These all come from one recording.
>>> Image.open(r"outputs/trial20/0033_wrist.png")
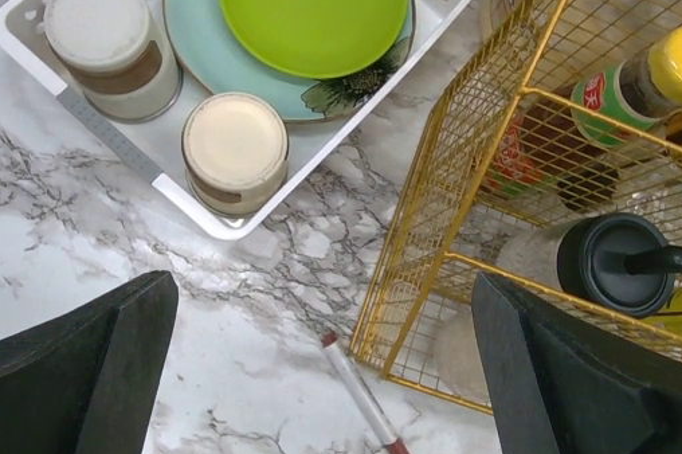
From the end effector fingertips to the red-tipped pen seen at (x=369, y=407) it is 275 mm.
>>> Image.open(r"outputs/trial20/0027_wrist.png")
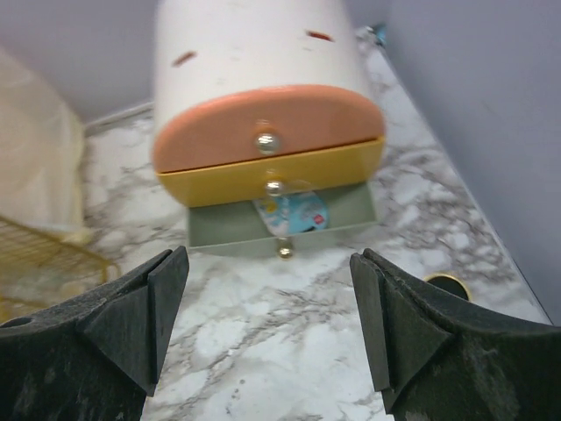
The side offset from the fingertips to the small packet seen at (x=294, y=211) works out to 21 mm to the right.
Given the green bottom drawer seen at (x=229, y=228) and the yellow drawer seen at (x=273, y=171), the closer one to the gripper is the yellow drawer.
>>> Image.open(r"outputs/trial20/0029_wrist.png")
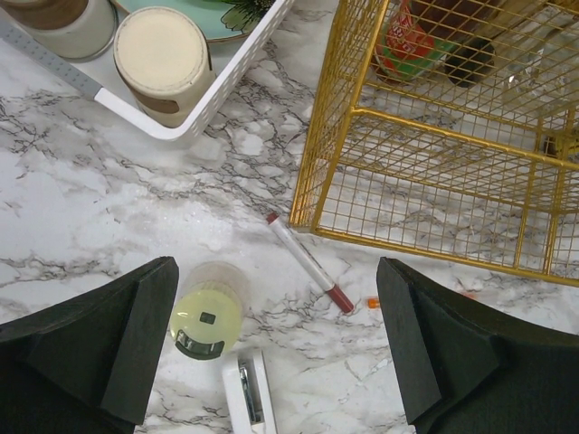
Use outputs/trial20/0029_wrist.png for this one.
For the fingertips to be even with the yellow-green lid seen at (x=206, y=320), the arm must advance 18 mm.
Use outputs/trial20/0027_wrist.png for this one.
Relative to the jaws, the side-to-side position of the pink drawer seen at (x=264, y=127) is 9 mm to the left.
